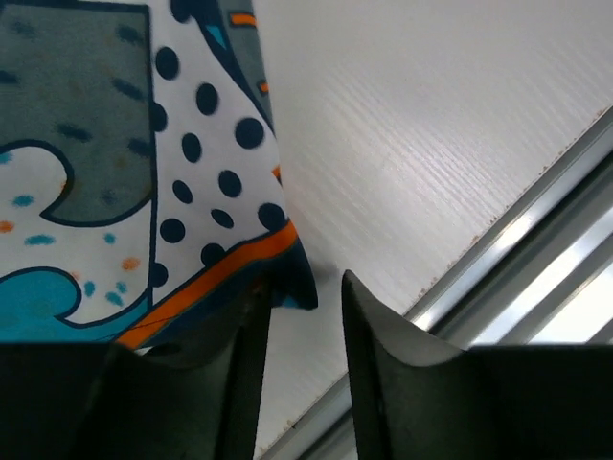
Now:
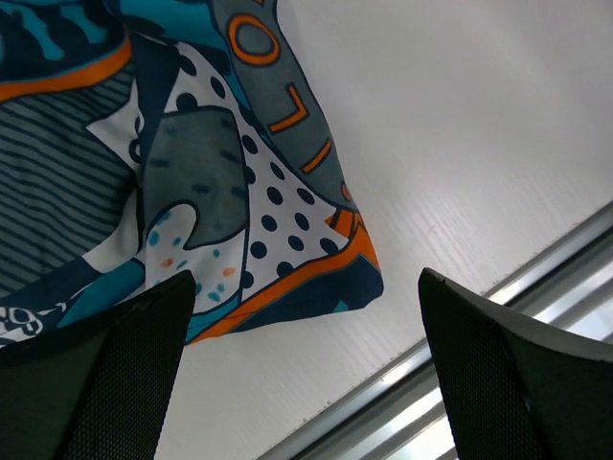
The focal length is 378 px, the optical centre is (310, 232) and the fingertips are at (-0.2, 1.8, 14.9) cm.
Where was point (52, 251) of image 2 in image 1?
out of view
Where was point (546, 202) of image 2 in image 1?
[552, 89]
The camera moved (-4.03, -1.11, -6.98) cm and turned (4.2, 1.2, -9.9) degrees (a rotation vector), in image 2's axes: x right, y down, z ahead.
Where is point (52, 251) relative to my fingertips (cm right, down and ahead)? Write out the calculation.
In image 1: out of view, so can't triangulate
Estimated depth ≈ 16.9 cm
Right of the camera ≈ -11.7 cm
Down from the camera ≈ 0.9 cm
Offset = (right, down, depth) - fingertips = (-11.7, 0.9, 16.9) - (-0.2, 1.8, 14.9) = (-11.5, -0.9, 2.0) cm
Is that point where the fingertips would close? no
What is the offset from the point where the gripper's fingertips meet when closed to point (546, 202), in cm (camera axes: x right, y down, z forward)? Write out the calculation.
In image 1: (552, 89)
Lens distortion: small
Corrected for the turn = (552, 89) rotated by (-4.2, -1.2, 9.9) degrees = (554, 163)
Disparity in y = 163 - 202 = -39 px
Pixels from centre = 163 - 232 = -69 px
Depth = (focal length × move down - pixels from centre × move ahead) / disparity = (378 × (-1.11) - (-69) × (-6.98)) / (-39) = (-419.58 - 481.62) / (-39) = -901.2 / (-39) = 23.1 cm
Right of the camera = (x - centre x) × depth / focal length = (546 - 310) × 23.1 / 378 = 14.4 cm
Down from the camera = (y - centre y) × depth / focal length = (202 - 232) × 23.1 / 378 = -1.8 cm
Offset = (right, down, depth) - fingertips = (14.4, -1.8, 23.1) - (-0.2, 1.8, 14.9) = (14.6, -3.6, 8.2) cm
Is that point where the fingertips would close? no
